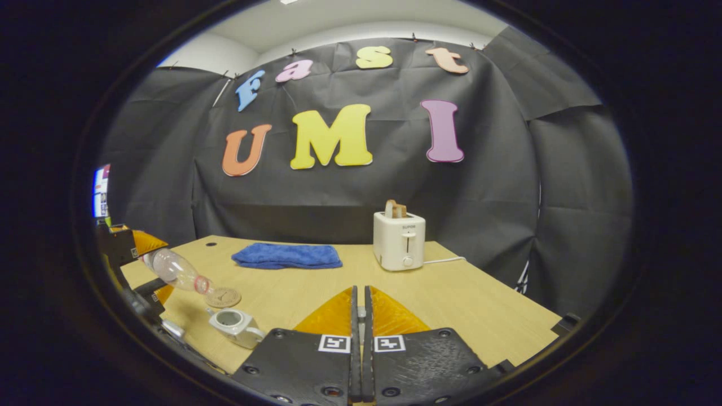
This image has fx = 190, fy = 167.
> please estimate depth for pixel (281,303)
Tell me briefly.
Around 301 mm.
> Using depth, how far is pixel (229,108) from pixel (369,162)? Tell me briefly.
~1045 mm
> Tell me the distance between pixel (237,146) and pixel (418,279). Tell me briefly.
About 1042 mm apart.
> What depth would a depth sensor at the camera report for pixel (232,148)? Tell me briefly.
743 mm, roughly.
